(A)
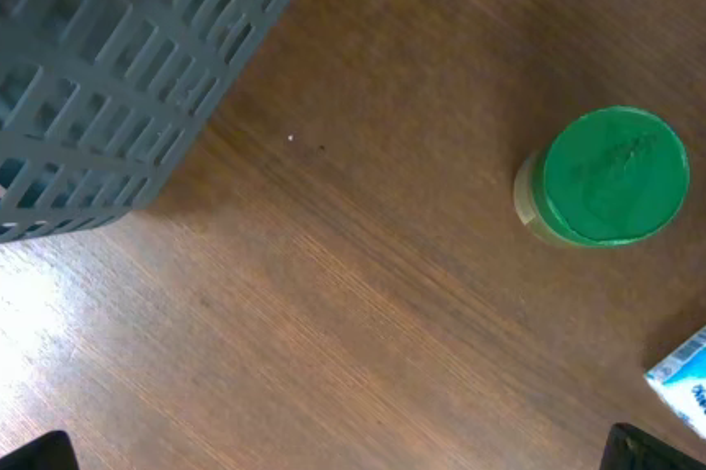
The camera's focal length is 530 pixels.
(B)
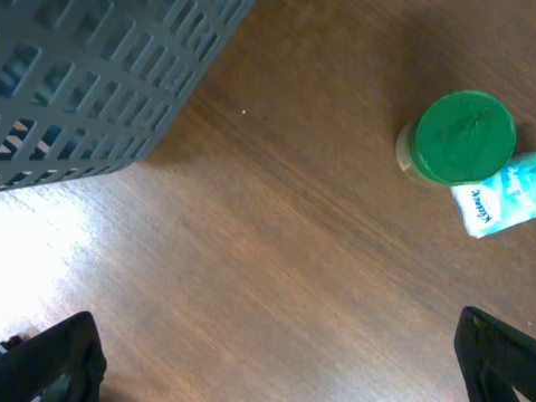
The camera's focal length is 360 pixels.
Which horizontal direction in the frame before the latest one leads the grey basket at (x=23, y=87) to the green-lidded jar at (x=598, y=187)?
Right
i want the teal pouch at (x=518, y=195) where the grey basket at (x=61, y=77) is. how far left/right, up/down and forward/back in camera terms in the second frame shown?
12.2 in to the left, 2.3 in up, 4.4 in back
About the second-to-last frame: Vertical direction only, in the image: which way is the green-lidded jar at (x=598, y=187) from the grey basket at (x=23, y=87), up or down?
Down
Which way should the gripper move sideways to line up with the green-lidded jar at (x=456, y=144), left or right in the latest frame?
Right
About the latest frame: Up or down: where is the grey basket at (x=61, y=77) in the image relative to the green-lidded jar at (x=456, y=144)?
Up
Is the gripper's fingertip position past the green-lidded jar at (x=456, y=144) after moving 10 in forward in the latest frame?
Yes
